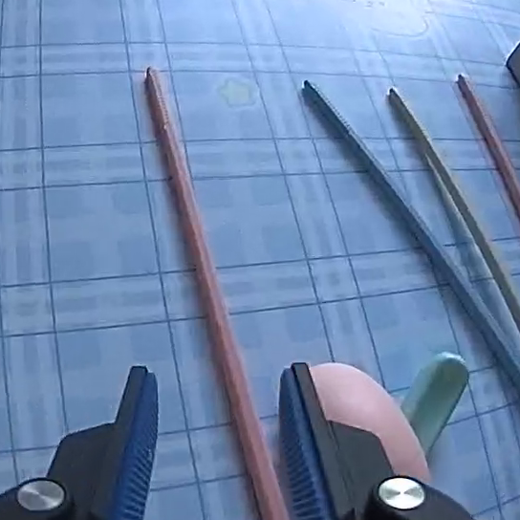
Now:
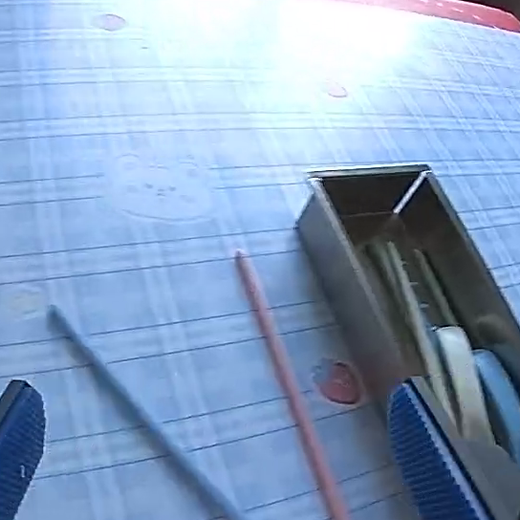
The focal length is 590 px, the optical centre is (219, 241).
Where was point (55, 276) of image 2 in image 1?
[268, 70]
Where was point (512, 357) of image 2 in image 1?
out of view
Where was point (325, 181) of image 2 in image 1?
out of view
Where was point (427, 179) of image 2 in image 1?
out of view
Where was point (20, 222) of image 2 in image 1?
[217, 9]
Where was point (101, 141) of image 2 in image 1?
out of view
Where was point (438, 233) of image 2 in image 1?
out of view
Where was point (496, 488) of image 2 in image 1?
on the gripper
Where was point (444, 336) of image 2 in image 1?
out of view
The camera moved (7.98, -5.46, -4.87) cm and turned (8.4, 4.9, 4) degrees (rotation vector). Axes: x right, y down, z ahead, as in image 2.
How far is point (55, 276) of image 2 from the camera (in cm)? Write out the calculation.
Match in image 1: (268, 70)
Lens distortion: too large to triangulate
Estimated depth ≈ 29.5 cm
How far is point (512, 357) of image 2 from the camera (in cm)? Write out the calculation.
Match in image 1: out of view, so can't triangulate
Estimated depth ≈ 30.4 cm
